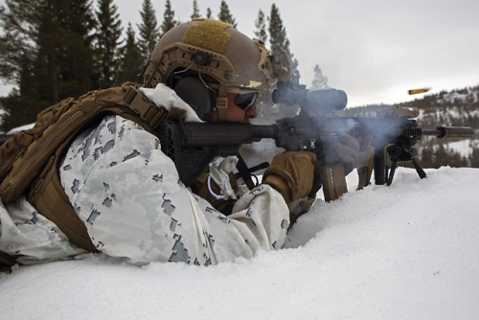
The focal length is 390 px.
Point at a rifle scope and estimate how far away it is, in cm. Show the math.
Pixel: (311, 99)
Endpoints: (272, 94), (347, 102)
Size in pixels = √((347 − 272)² + (102 − 94)²) = 75 px
Actual size ≈ 19.5 cm
Distance from the camera = focal length × actual size / size in pixels = 390 × 19.5 / 75 = 101.4 cm
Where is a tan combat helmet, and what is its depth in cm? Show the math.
Pixel: (213, 59)
Endpoints: (153, 50), (289, 71)
Size in pixels = √((289 − 153)² + (71 − 50)²) = 138 px
Actual size ≈ 28.2 cm
Distance from the camera = focal length × actual size / size in pixels = 390 × 28.2 / 138 = 79.7 cm
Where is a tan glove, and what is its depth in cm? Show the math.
Pixel: (291, 173)
Endpoints: (275, 188), (315, 154)
Size in pixels = √((315 − 275)² + (188 − 154)²) = 52 px
Actual size ≈ 11.5 cm
Distance from the camera = focal length × actual size / size in pixels = 390 × 11.5 / 52 = 86.2 cm
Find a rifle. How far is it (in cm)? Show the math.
Pixel: (307, 136)
Endpoints: (161, 139), (471, 133)
Size in pixels = √((471 − 161)² + (139 − 133)²) = 310 px
Actual size ≈ 80.1 cm
Distance from the camera = focal length × actual size / size in pixels = 390 × 80.1 / 310 = 100.8 cm
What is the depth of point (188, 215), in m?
0.60
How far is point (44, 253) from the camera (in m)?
0.62
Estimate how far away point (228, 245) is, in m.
0.63
